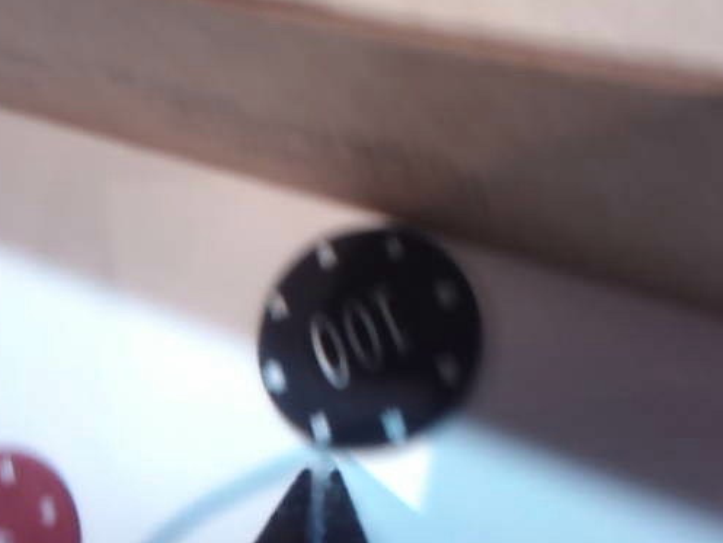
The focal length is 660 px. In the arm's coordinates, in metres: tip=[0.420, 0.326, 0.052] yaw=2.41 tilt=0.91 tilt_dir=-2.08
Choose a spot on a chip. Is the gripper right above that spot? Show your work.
Chip: pixel (370, 335)
Going straight down, the gripper lands at: (344, 469)
Error right in the picture ≈ 0.004 m
Error up in the picture ≈ 0.021 m
Picture right, in the arm's axes = (cos(yaw), sin(yaw)) = (cos(2.41), sin(2.41)) = (-0.744, 0.668)
Picture up, in the arm's axes = (-sin(yaw), cos(yaw)) = (-0.668, -0.744)
Move = error right × picture right + error up × picture up = 0.004 × (-0.744, 0.668) + 0.021 × (-0.668, -0.744) = (-0.017, -0.013) m
Target = tip + move = (0.420, 0.326) + (-0.017, -0.013) = (0.403, 0.313) m
Distance to move = √((-0.017)² + (-0.013)²) = 0.021 m
Lined up (within 0.02 m)? 0.021 ≥ 0.02, so no
